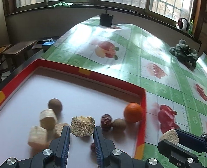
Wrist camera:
**At what distance from the camera does the grainy tan chunk located at (x=82, y=126) appear, in centimeters?**
11.1 cm.

**Compute the depth of the red-rimmed white tray located at (x=90, y=73) in camera coordinates. Answer in centimeters.**
25.5 cm.

**From the camera, how far is the black box located at (x=106, y=20), in centimeters?**
50.1 cm.

**camera to the spot at (x=103, y=64) distance pls
Answer in centimeters.**
34.3 cm.

**Relative to the camera, is the spot at (x=133, y=100) farther off than the green fruit-print cloth located at (x=151, y=68)? Return a boolean.**
False

**I'd like the distance from the camera to the spot at (x=73, y=146). Answer in centimeters.**
15.2 cm.

**How far from the camera would you say the spot at (x=59, y=63) is, in centimeters?**
26.0 cm.

